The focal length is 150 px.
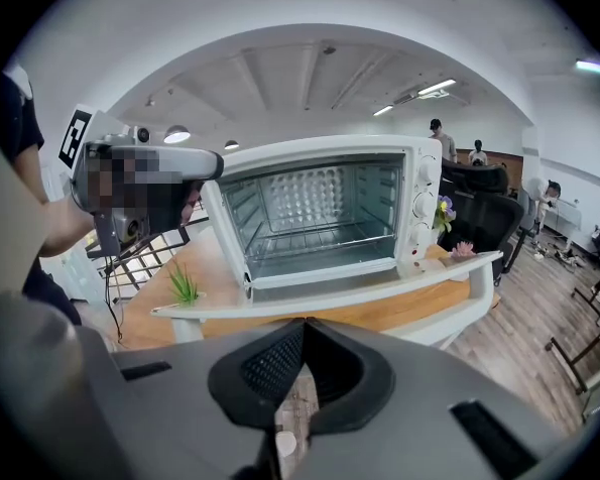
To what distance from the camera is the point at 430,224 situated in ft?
0.823

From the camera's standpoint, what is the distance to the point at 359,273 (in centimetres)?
29.4

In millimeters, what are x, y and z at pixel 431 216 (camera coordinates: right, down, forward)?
(258, -49, 241)

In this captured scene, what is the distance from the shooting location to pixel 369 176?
0.352 m

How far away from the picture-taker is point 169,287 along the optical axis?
15.09 inches

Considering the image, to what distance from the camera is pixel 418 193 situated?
22.3cm

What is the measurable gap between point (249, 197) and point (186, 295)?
26.5 centimetres

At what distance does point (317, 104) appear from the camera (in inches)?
160.75

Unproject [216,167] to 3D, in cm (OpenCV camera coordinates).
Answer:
(-7.4, -6.3, 11.8)

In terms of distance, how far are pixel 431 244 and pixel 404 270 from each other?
19.5 cm

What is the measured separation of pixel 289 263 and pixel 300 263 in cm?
2.4

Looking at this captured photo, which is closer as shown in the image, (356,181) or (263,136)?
(356,181)

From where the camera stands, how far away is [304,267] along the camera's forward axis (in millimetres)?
332

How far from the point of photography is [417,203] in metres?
0.230

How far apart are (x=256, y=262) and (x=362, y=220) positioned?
337 mm

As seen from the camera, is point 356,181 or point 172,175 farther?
point 356,181

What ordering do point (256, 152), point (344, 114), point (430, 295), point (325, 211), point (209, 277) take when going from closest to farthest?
1. point (256, 152)
2. point (430, 295)
3. point (209, 277)
4. point (325, 211)
5. point (344, 114)

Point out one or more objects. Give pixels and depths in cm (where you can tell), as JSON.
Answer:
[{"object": "wire rack", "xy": [321, 234]}, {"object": "oven door", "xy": [361, 285], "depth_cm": 27.3}, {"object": "little green plant", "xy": [184, 282], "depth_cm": 25.5}]
